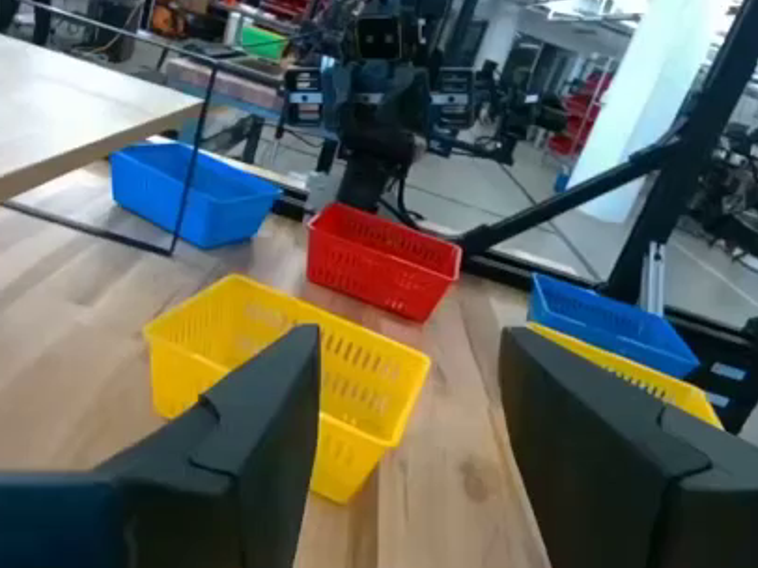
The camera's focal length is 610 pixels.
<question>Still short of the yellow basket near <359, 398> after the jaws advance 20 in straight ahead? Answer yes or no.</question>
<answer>No.</answer>
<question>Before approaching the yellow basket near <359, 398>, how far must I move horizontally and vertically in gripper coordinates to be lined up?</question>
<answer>0.016 m left; 0.185 m down.</answer>
